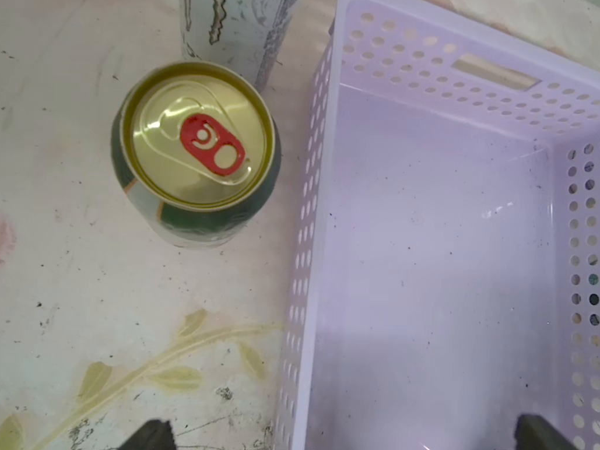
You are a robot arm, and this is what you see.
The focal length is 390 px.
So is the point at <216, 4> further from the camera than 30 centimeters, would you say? no
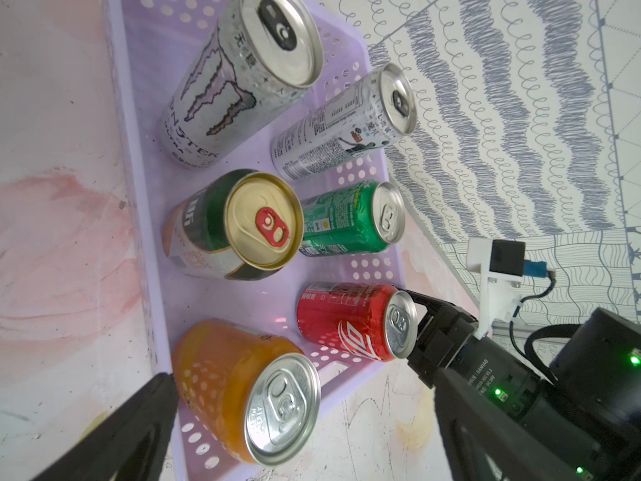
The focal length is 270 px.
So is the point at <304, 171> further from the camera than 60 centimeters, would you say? no
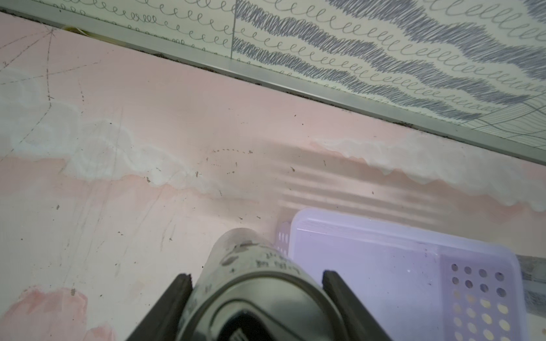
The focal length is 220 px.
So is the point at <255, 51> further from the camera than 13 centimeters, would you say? yes
